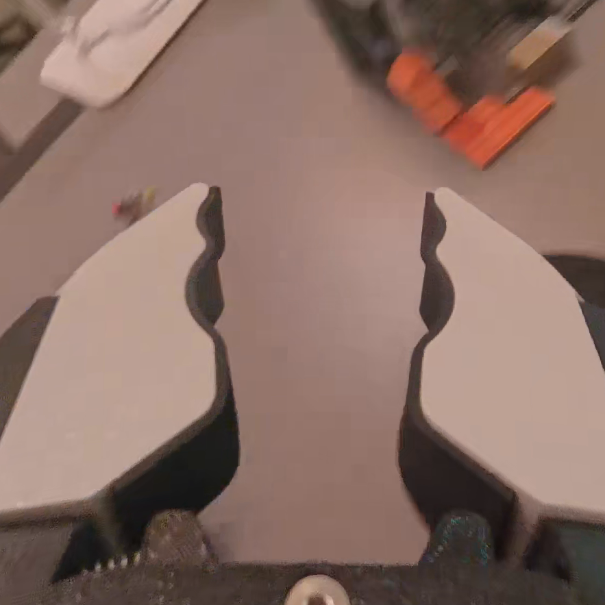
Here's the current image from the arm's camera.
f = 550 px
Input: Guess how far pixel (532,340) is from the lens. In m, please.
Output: 0.084 m.
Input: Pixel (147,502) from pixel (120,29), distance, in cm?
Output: 53.1 cm.
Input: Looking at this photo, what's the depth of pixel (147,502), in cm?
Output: 7.0 cm.
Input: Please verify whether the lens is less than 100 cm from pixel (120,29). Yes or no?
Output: Yes.
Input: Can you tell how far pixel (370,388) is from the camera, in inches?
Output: 10.0 in.
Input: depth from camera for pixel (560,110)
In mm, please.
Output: 258 mm.
